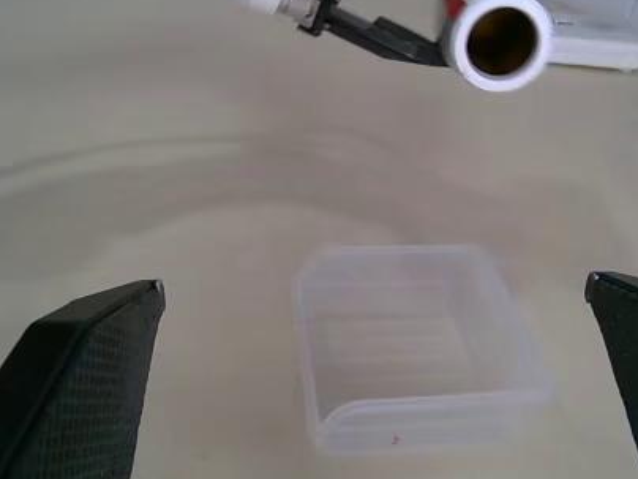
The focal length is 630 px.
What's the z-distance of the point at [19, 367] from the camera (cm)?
Depth: 6.9 cm.
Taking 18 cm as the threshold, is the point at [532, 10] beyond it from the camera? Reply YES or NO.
YES.
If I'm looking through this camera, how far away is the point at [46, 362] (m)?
The camera is 0.069 m from the point at [46, 362].
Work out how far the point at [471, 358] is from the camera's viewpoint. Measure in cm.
34.3 cm, roughly.
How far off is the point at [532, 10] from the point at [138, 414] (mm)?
Somewhere around 228 mm.
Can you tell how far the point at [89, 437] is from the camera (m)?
0.072 m or so.
